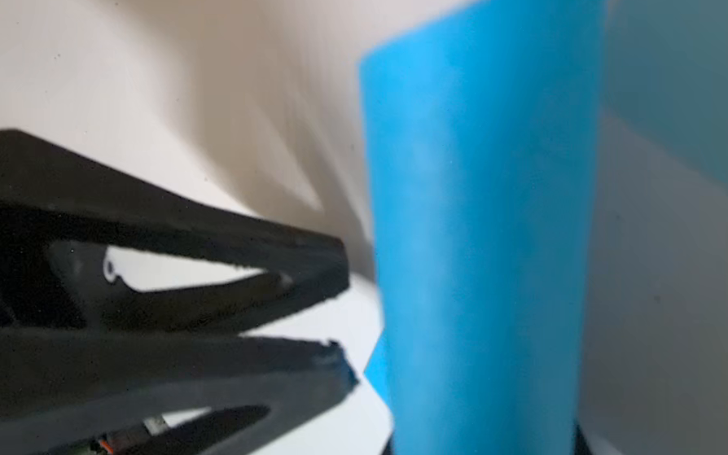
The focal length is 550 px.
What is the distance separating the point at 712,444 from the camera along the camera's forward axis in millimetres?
79

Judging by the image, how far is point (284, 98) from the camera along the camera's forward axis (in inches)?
5.31

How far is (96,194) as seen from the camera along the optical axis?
12.2cm

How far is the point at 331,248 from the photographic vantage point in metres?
0.134

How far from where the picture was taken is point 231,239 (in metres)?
0.125

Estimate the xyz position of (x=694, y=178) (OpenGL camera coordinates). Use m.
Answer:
(0.043, 0.006, -0.065)

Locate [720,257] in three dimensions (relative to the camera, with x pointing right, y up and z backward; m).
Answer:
(0.047, -0.004, -0.067)

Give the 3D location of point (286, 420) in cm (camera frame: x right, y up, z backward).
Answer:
(-1.6, -3.9, -13.7)

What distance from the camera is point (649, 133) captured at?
0.067 meters

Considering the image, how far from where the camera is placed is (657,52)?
6.1 centimetres

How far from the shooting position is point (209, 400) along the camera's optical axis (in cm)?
11.9

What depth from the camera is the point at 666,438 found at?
0.085 m
